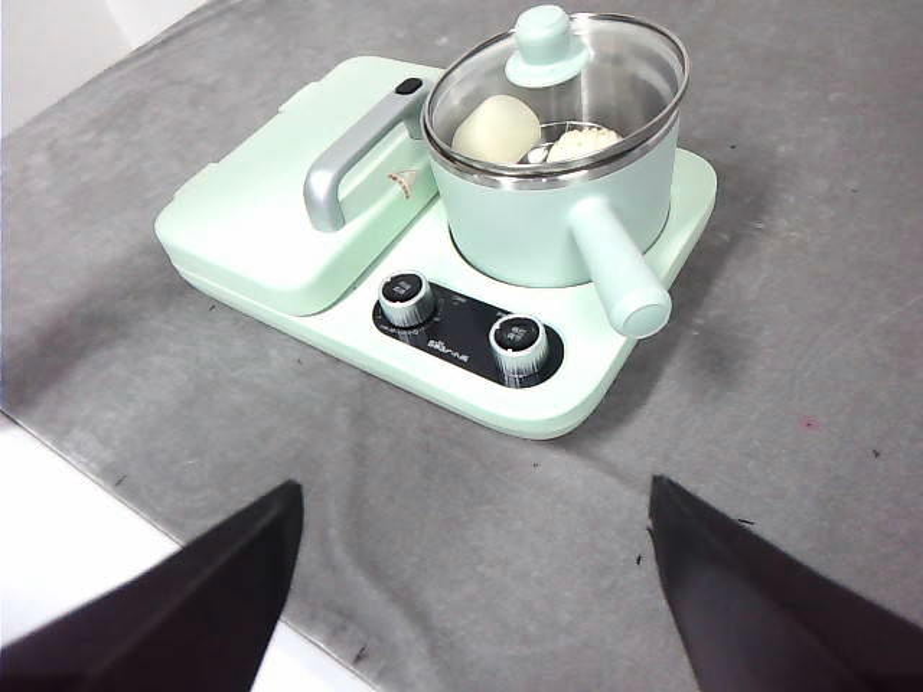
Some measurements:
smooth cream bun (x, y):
(493, 130)
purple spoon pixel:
No purple spoon in this image
